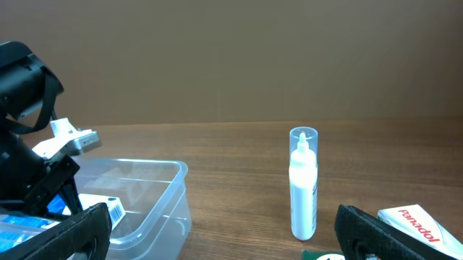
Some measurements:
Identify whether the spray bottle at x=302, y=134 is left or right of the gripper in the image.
The answer is right.
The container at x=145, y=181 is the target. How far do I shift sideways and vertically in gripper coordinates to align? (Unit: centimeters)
In the gripper's own frame, pointing the fingers straight at the container at x=145, y=181 calls for a shift of 12.2 cm to the left and 13.9 cm down.
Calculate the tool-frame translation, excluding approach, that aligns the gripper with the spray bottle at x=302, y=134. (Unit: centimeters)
You'd move 7.7 cm to the right and 3.8 cm down.
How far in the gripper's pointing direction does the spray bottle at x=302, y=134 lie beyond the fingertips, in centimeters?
Something like 15.4 cm.
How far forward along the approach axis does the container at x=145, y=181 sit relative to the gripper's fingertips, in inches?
8.0 in more.
